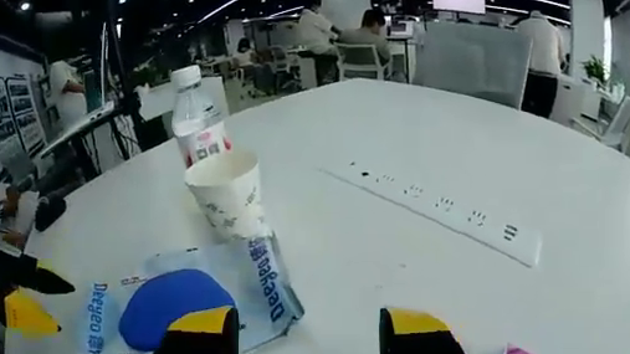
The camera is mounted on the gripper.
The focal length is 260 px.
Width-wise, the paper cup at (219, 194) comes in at 6.0 centimeters.
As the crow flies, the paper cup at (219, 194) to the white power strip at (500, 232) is 29.1 centimeters.
